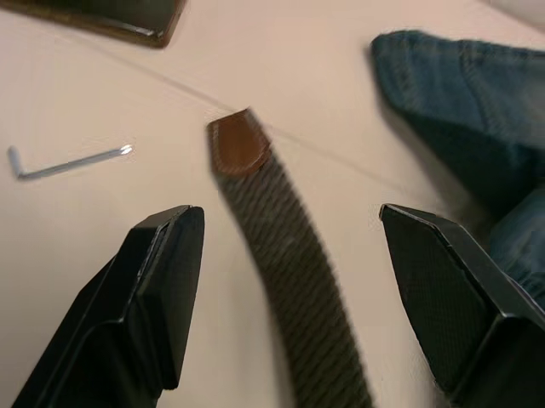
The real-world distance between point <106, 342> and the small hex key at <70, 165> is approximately 0.120 metres.
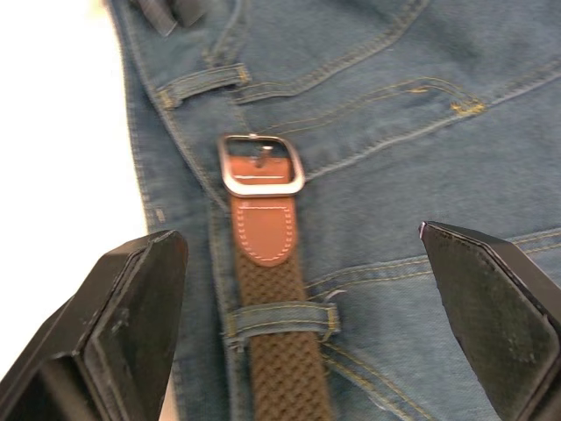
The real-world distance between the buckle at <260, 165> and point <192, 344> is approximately 0.088 metres.
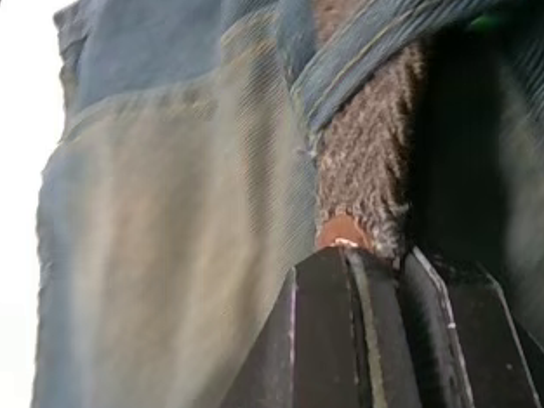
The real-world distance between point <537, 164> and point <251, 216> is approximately 0.069 metres.
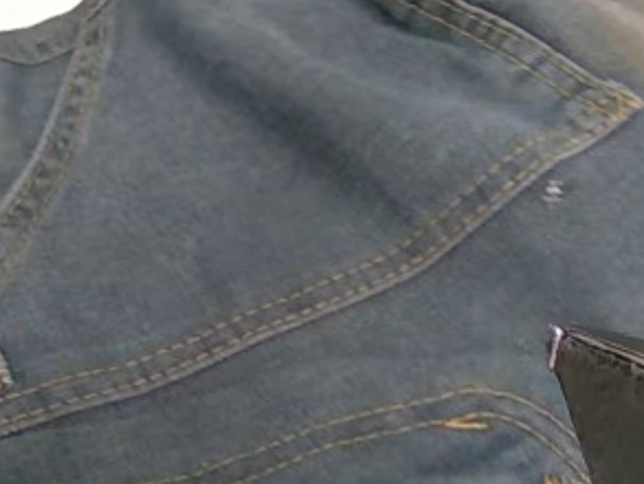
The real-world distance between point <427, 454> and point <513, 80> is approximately 0.121 metres.
